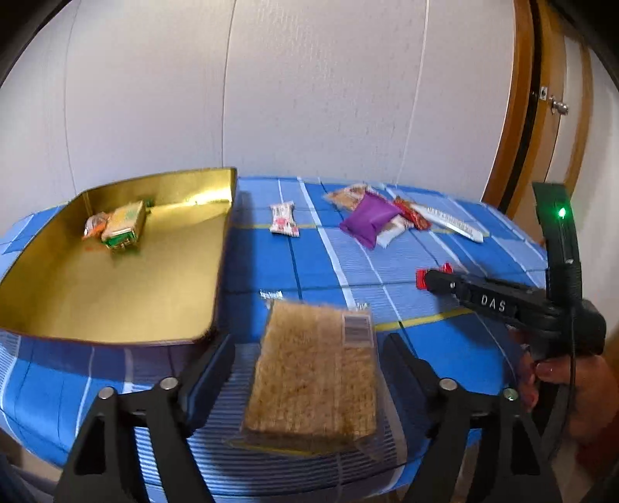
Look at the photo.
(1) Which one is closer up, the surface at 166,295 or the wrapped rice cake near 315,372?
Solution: The wrapped rice cake near 315,372
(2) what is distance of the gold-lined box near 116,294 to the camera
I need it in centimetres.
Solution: Around 16.9 centimetres
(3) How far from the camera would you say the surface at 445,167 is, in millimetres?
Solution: Around 507 millimetres
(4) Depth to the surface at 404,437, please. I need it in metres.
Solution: Around 0.108 metres
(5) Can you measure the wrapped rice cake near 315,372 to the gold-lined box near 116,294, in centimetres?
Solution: Around 19.6 centimetres
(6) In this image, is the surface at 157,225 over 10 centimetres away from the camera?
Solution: Yes
